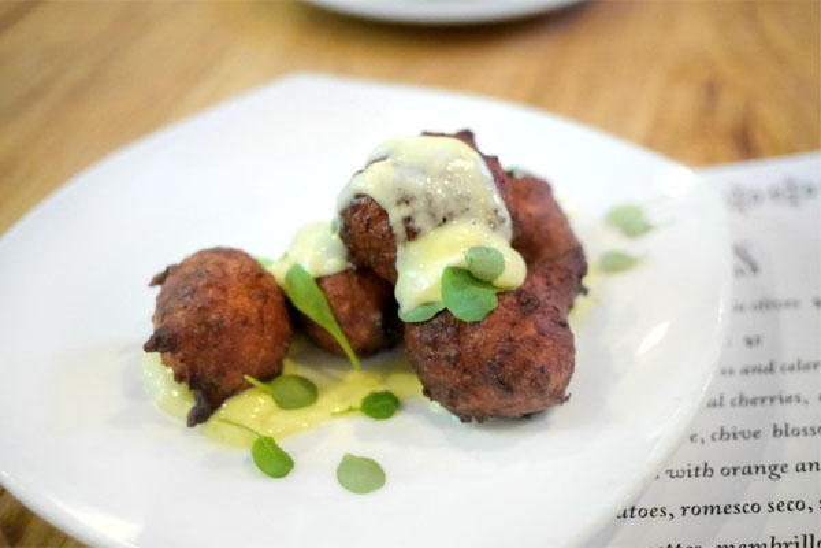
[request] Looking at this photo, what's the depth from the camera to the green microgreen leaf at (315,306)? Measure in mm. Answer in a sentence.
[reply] The z-distance from the camera to the green microgreen leaf at (315,306) is 294mm.
